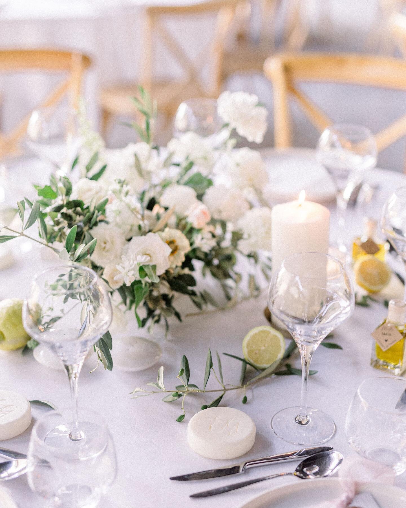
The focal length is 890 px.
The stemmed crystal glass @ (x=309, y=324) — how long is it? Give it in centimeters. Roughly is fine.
21 centimeters.

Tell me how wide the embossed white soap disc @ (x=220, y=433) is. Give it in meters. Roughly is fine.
0.07 meters.

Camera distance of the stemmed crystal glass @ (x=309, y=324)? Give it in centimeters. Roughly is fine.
95 centimeters.

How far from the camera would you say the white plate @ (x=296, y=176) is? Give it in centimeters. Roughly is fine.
160 centimeters.

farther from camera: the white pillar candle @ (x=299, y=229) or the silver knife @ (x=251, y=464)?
The white pillar candle.

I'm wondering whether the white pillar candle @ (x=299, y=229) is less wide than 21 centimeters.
Yes.

